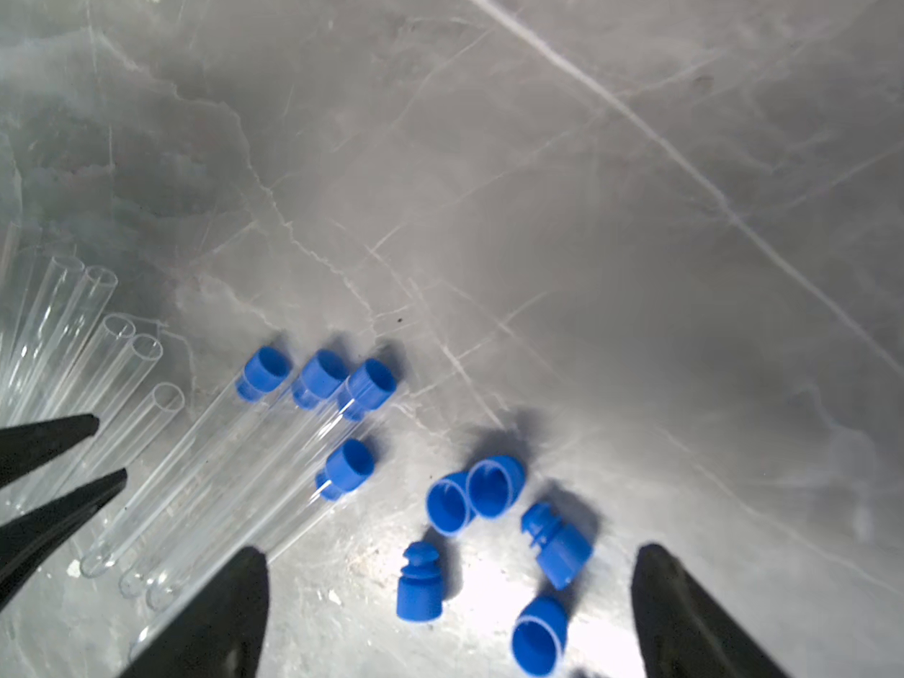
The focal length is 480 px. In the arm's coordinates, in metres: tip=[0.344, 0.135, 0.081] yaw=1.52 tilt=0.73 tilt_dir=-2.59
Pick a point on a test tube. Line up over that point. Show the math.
Test tube: pixel (238, 406)
Spot straight below the gripper: (529, 496)
Offset right in the image ~ -0.133 m
Offset up in the image ~ 0.018 m
Image right, in the arm's axes = (cos(yaw), sin(yaw)) = (cos(1.52), sin(1.52)) = (0.051, 0.999)
Image up, in the arm's axes = (-sin(yaw), cos(yaw)) = (-0.999, 0.051)
Move = offset right * image right + offset up * image up = -0.133 * (0.051, 0.999) + 0.018 * (-0.999, 0.051) = (-0.025, -0.132) m
Target = tip + move = (0.344, 0.135) + (-0.025, -0.132) = (0.319, 0.003) m
Distance to move = sqrt((-0.025)**2 + (-0.132)**2) = 0.134 m
Lined up already (within 0.02 m)? 0.134 >= 0.02, so no
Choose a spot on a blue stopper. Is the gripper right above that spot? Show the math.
Blue stopper: pixel (565, 550)
Spot straight below the gripper: (529, 496)
Offset right in the image ~ 0.012 m
Offset up in the image ~ -0.012 m
Image right, in the arm's axes = (cos(yaw), sin(yaw)) = (cos(1.52), sin(1.52)) = (0.051, 0.999)
Image up, in the arm's axes = (-sin(yaw), cos(yaw)) = (-0.999, 0.051)
Move = offset right * image right + offset up * image up = 0.012 * (0.051, 0.999) + (-0.012) * (-0.999, 0.051) = (0.013, 0.011) m
Target = tip + move = (0.344, 0.135) + (0.013, 0.011) = (0.357, 0.146) m
Distance to move = sqrt(0.013**2 + 0.011**2) = 0.017 m
Lined up (within 0.02 m)? 0.017 < 0.02, so yes
